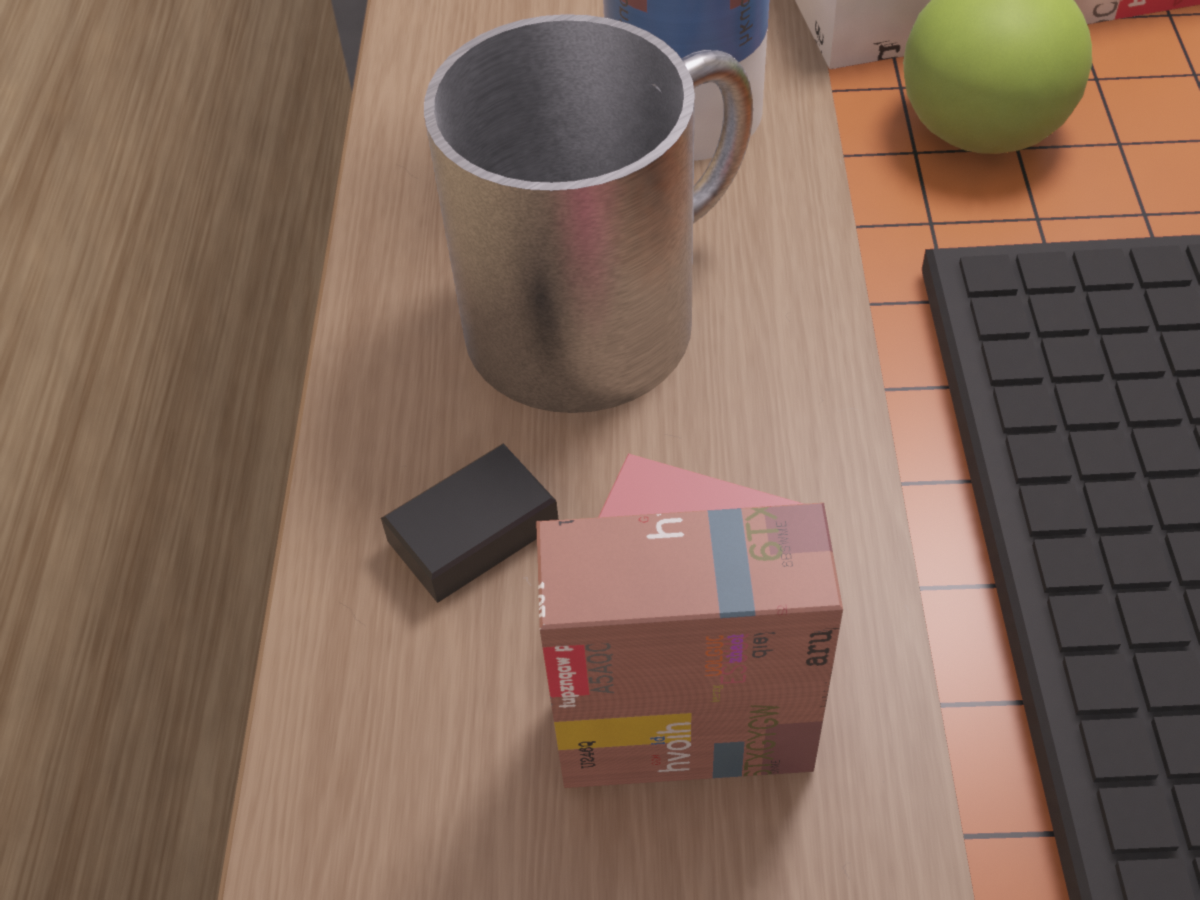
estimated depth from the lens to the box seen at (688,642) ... 32.4 centimetres
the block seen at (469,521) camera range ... 42.1 centimetres
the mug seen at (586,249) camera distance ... 40.6 centimetres
